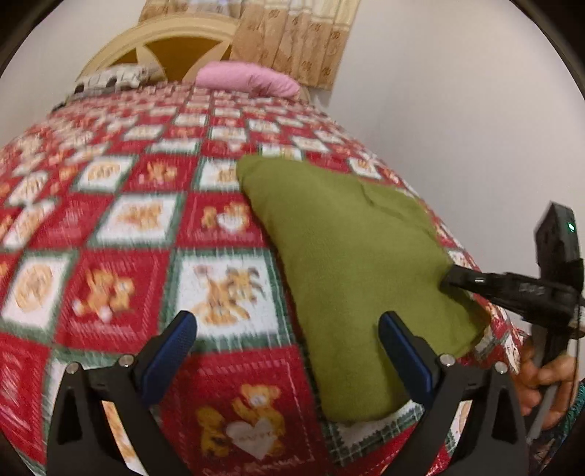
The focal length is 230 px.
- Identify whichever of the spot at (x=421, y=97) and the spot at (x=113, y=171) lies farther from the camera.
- The spot at (x=421, y=97).
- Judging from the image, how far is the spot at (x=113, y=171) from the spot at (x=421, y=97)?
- Approx. 1792 mm.
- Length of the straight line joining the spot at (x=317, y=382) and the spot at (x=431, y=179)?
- Approx. 1554 mm.
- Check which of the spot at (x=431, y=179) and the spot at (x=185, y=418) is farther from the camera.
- The spot at (x=431, y=179).
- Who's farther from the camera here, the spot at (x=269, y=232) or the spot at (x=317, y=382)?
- The spot at (x=269, y=232).
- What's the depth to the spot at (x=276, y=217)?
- Approx. 189 mm.
